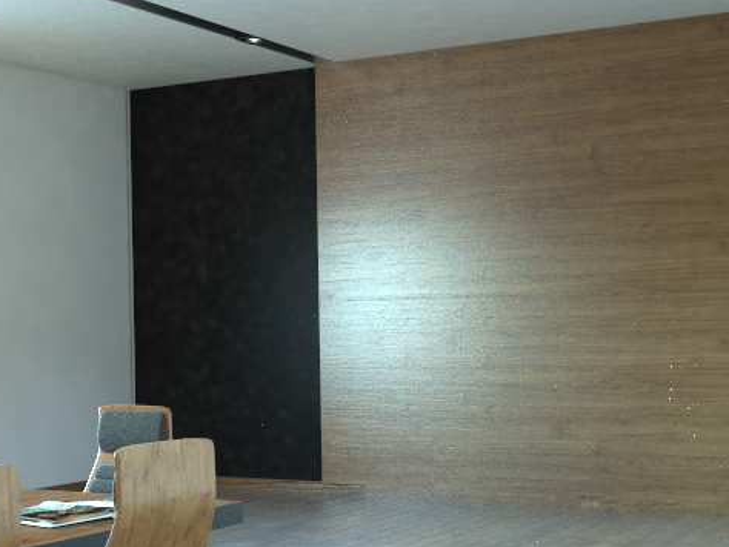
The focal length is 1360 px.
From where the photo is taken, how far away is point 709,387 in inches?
399

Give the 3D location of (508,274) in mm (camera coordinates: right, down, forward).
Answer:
(1149, 9, 10924)

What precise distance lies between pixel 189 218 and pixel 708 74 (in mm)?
4868

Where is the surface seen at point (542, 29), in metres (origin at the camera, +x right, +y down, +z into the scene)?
(1.37, -1.87, 10.64)

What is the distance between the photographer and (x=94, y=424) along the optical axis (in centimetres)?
1233

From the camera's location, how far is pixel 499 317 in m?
10.9

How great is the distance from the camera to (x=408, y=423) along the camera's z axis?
11316 millimetres

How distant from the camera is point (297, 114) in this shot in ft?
39.5

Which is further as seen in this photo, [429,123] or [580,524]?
[429,123]

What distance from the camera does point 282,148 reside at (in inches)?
476

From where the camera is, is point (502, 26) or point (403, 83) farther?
point (403, 83)

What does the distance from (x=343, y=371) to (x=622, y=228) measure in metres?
2.70

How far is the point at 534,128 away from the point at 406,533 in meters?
3.46

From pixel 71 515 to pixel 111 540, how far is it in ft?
2.90

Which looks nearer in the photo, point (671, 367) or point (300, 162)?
point (671, 367)

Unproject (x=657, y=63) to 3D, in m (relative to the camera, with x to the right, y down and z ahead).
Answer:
(2.21, -1.58, 10.39)

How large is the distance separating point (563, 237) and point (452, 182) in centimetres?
107

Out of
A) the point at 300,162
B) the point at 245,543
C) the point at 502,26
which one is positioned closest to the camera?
the point at 245,543

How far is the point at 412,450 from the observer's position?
1129cm

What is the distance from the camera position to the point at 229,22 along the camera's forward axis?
33.3 feet

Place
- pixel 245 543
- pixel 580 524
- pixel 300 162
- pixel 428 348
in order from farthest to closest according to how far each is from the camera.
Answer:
pixel 300 162
pixel 428 348
pixel 580 524
pixel 245 543

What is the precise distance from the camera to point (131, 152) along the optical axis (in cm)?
1291

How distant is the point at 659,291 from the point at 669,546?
2306 mm
